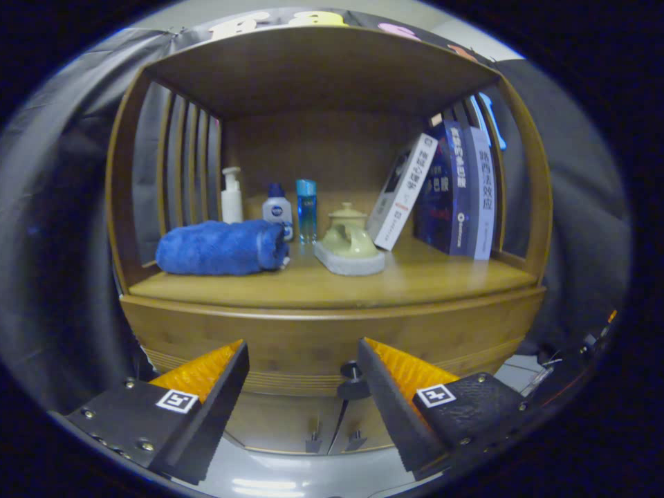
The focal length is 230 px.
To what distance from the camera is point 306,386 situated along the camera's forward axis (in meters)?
0.194

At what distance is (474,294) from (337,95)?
0.487m

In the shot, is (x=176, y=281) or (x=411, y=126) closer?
(x=176, y=281)

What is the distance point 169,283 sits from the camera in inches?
8.52

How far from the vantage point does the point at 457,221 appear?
0.337 metres

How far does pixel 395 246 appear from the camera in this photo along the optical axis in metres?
0.411

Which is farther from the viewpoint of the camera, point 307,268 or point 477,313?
point 307,268

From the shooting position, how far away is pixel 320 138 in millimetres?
488

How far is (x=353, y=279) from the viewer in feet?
0.834

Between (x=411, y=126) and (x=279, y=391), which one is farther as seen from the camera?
(x=411, y=126)

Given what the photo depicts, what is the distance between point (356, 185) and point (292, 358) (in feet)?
1.482

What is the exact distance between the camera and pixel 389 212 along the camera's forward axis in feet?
1.243

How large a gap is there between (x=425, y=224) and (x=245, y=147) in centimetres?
46.6

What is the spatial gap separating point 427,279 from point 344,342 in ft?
0.424

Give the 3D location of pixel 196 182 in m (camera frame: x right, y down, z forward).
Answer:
(-0.254, -0.150, 0.362)

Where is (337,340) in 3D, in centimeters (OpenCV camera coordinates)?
(0.7, 9.5, 19.1)

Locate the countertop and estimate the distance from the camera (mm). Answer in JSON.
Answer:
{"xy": [342, 287], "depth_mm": 230}

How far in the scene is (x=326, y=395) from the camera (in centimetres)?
19.6
